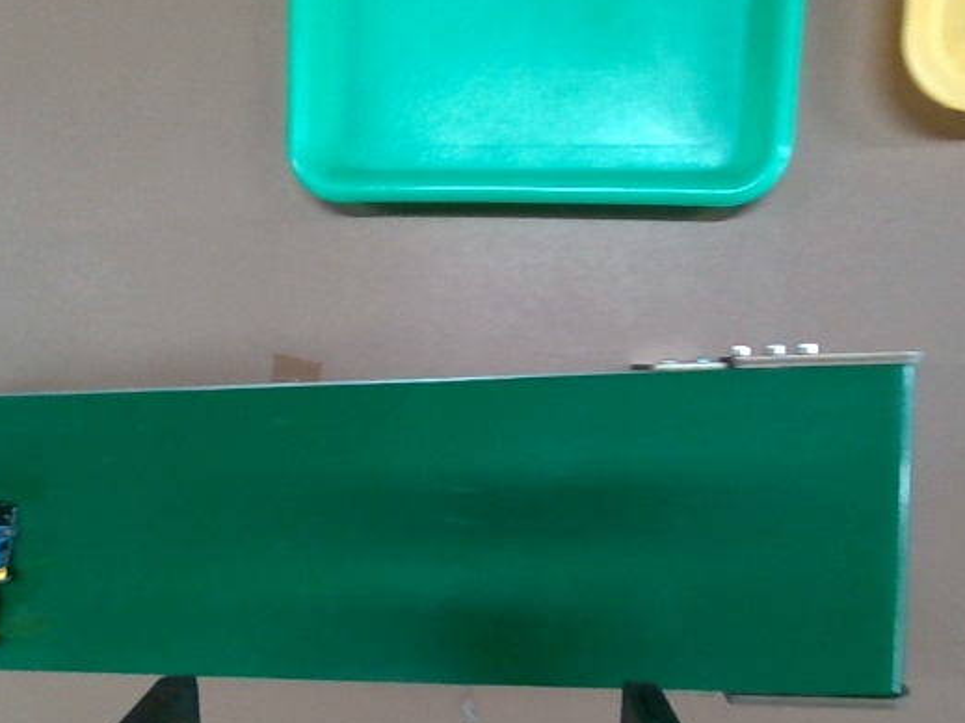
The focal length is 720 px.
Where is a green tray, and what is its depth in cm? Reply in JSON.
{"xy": [436, 95], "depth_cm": 38.4}
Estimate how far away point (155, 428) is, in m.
0.355
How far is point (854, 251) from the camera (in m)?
0.363
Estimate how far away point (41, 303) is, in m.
0.434
